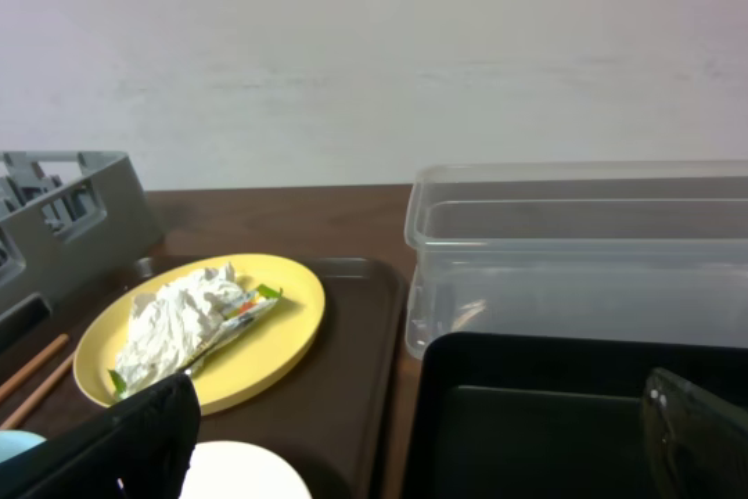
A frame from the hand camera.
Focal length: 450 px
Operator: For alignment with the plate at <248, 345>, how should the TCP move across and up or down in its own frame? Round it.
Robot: left 5 inches, down 6 inches
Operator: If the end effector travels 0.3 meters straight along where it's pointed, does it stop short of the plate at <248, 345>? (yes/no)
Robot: no
